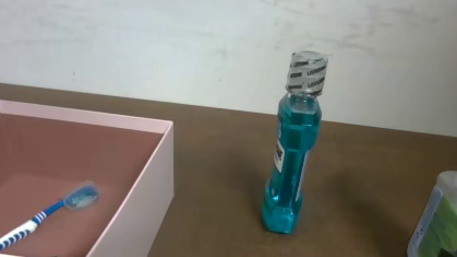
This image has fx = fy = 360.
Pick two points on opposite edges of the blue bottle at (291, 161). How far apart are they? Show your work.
Physical size ≈ 17.6 cm
Edge pixels: (280, 231), (309, 51)
Size in the image = √((309 - 280)² + (231 - 51)²) = 182 px
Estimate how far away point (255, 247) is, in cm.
34.2
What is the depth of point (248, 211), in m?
0.39
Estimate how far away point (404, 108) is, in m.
0.60
